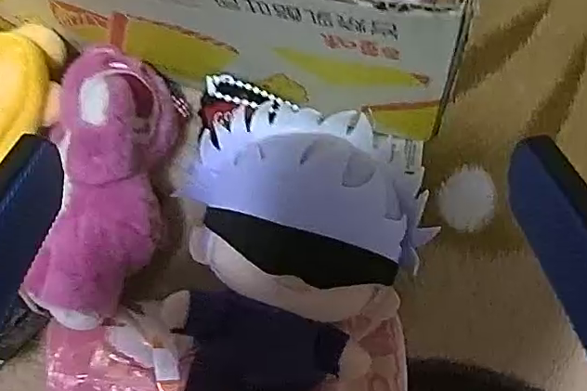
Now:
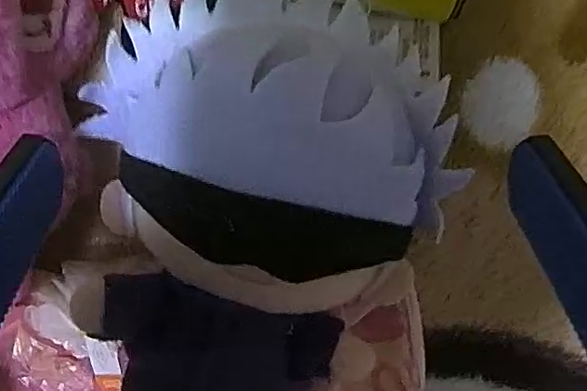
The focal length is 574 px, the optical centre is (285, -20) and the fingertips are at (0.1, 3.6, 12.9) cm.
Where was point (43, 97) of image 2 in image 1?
[141, 175]
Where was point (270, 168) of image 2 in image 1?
[308, 213]
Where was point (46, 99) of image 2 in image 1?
[143, 177]
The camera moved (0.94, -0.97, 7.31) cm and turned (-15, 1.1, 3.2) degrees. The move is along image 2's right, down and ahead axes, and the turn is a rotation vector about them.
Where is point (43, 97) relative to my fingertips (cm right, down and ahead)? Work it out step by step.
Match in image 1: (141, 175)
Lens distortion: large, but it has little effect on this depth
Without the rotation = (141, 175) rotated by (15, -1.1, -3.2) degrees = (144, 26)
Parallax in x = 144 − 43 = 101 px
Pixels from centre = 144 − 285 = -141 px
Depth = (focal length × move right − pixels from centre × move ahead) ÷ parallax = (574 × 0.94 − (-141) × 7.31) ÷ 101 = (539.56 − (-1030.71)) ÷ 101 = 1570.27 ÷ 101 = 15.5 cm
Right of the camera ≈ -7.1 cm
Down from the camera ≈ 3.4 cm
From the fingertips = (right, down, depth) − fingertips = (-7.1, 3.4, 15.5) − (0.1, 3.6, 12.9) = (-7.2, -0.2, 2.6) cm
Would the fingertips close on that exact spot? no
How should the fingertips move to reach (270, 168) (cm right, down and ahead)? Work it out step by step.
Match in image 1: (308, 213)
Lens distortion: too large to triangulate
Depth ≈ 10.2 cm
Right of the camera ≈ -0.3 cm
Down from the camera ≈ 3.5 cm
From the fingertips = (right, down, depth) − fingertips = (-0.3, 3.5, 10.2) − (0.1, 3.6, 12.9) = (-0.4, -0.1, -2.7) cm
Would the fingertips close on that exact spot? maybe
